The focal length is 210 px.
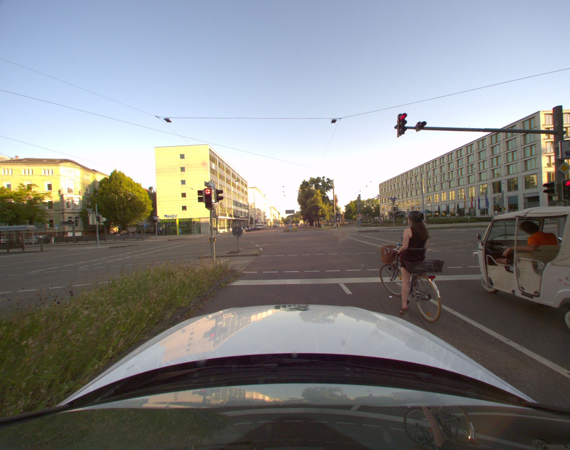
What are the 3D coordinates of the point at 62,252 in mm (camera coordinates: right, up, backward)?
(-20779, -2572, -19582)

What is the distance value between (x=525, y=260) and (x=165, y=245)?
23.6m

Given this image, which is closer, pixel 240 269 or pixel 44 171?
pixel 240 269

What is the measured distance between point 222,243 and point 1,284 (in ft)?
42.3

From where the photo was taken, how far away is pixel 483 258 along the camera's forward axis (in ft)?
13.9

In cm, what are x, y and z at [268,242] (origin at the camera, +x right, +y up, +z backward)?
(-179, -162, -1894)

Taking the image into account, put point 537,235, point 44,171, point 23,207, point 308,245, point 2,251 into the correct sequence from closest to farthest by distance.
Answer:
point 537,235 → point 308,245 → point 2,251 → point 23,207 → point 44,171

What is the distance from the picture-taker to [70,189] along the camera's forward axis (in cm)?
5147

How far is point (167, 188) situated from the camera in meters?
54.7

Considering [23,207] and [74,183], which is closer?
[23,207]

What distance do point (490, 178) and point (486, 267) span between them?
73.2m

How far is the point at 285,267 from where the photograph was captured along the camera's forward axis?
7784 mm

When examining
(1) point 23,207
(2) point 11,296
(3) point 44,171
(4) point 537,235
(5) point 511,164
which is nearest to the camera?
(4) point 537,235

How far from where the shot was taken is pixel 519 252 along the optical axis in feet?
12.0

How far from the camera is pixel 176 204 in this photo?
54.7 meters

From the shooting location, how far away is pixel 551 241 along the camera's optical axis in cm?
354

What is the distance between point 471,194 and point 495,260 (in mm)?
78305

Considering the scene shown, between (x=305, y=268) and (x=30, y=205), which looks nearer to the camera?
(x=305, y=268)

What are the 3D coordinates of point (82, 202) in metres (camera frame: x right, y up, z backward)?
(-46.96, 4.85, -48.45)

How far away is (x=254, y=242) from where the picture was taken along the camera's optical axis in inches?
756

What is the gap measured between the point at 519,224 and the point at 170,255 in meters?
15.2

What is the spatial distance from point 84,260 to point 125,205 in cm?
4164

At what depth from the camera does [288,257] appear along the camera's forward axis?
403 inches
